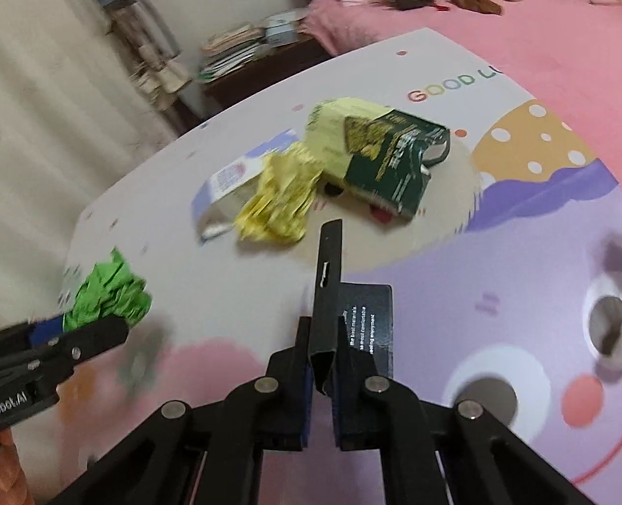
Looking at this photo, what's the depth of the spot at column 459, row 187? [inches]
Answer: 7.8in.
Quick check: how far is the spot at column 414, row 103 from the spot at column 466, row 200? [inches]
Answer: 5.0in.
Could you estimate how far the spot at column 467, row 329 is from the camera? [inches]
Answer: 6.1in.
